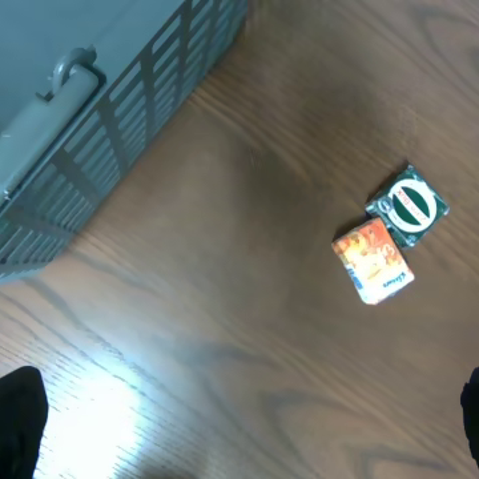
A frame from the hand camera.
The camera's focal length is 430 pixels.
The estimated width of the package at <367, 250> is 5.4 centimeters.
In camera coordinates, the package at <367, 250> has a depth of 42.8 centimeters.
